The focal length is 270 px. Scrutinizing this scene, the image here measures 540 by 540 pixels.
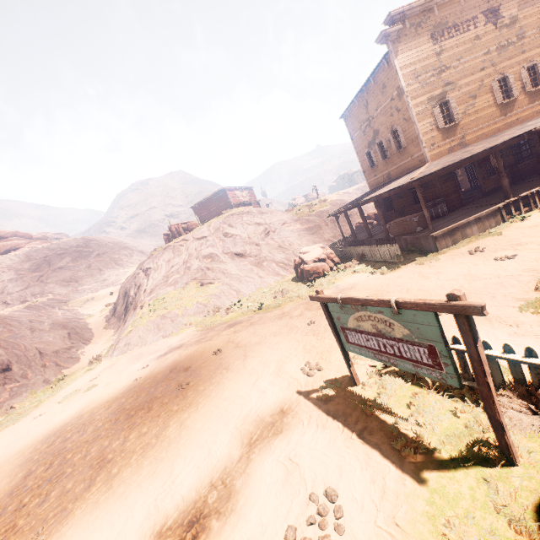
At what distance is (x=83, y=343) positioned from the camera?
26609 millimetres

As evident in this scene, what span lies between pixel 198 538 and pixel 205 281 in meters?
20.7

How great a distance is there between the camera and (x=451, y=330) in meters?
6.64

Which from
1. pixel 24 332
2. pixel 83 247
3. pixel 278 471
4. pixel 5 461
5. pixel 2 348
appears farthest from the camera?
pixel 83 247

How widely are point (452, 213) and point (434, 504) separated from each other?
1655cm

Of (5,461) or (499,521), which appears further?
(5,461)

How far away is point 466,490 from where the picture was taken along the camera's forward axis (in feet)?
11.0

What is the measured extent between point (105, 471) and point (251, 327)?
7.90m

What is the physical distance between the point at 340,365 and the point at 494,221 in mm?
11778

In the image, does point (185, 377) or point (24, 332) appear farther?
point (24, 332)

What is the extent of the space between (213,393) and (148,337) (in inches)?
491

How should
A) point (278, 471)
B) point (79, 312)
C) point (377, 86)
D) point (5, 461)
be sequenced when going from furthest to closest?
point (79, 312)
point (377, 86)
point (5, 461)
point (278, 471)

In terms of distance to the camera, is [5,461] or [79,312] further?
[79,312]

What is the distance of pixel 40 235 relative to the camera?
59.7 m

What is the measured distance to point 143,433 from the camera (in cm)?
802

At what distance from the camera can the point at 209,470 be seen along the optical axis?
544cm

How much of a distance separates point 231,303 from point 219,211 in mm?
29011

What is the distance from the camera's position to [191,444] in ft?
21.4

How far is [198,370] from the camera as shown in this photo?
11062 mm

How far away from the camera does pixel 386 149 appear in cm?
1983

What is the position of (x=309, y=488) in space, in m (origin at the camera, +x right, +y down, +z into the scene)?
(0.60, 3.37, 4.15)

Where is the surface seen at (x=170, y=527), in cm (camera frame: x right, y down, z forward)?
(-166, 432, 453)

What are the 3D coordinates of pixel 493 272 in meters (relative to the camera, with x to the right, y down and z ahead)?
(7.24, 0.07, 8.76)
